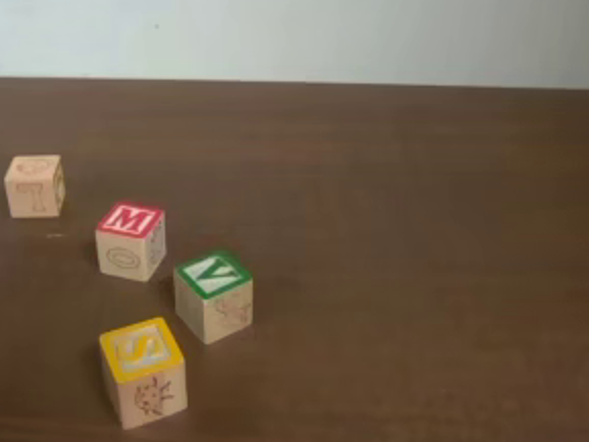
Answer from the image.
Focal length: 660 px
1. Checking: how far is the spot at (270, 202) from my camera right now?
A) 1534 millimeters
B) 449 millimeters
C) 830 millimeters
B)
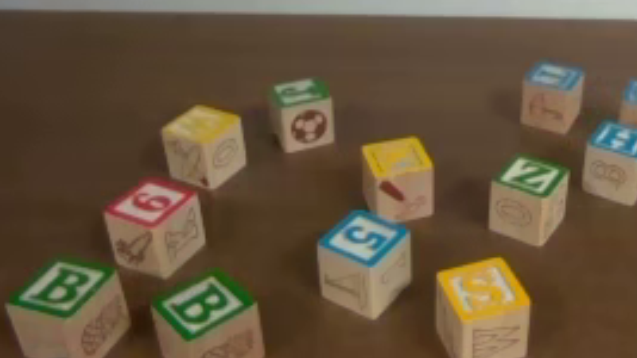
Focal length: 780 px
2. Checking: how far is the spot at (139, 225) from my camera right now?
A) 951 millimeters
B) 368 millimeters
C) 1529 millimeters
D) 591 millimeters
B)
